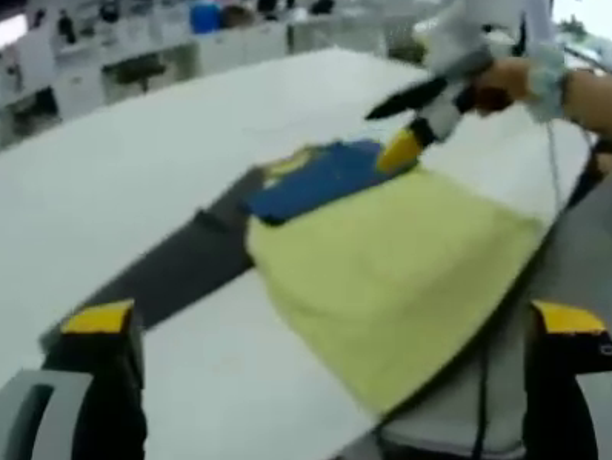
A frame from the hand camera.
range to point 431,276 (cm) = 37.6
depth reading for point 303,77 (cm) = 99.4
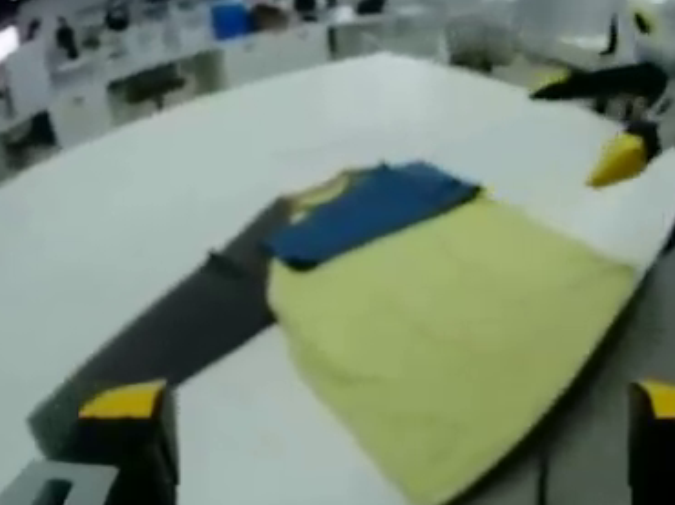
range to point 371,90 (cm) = 97.6
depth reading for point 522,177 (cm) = 56.5
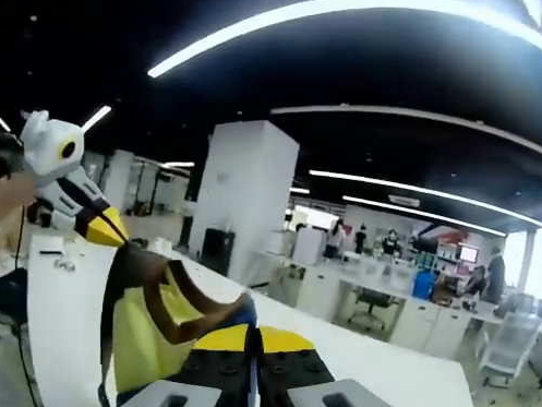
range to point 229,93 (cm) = 295.5
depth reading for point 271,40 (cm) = 185.5
